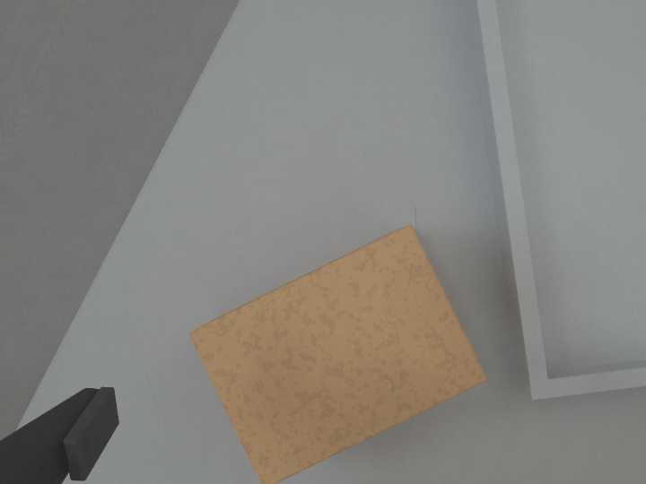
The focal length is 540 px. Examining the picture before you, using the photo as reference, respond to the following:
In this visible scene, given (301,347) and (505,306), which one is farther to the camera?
(505,306)

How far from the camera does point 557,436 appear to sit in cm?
21.5

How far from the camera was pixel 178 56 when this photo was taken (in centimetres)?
99.0

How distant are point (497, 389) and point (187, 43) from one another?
949 millimetres

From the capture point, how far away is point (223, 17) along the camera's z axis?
109.5cm

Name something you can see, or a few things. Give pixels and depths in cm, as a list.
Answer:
- box (337, 356): 18.1 cm

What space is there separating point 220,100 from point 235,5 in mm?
1012

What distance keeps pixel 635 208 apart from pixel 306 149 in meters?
0.134

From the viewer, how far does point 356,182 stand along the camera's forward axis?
21.9 cm

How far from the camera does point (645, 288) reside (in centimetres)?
21.3

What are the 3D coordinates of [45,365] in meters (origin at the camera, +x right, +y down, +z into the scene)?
(-0.570, 0.253, 1.100)

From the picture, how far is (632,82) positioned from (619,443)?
5.70 inches

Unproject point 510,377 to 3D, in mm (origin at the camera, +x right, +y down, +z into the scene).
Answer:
(76, 55, 216)

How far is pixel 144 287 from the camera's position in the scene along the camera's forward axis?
0.721 feet

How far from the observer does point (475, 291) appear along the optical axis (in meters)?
0.217

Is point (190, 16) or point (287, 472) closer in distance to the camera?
point (287, 472)

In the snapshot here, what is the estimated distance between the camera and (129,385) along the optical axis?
0.719ft
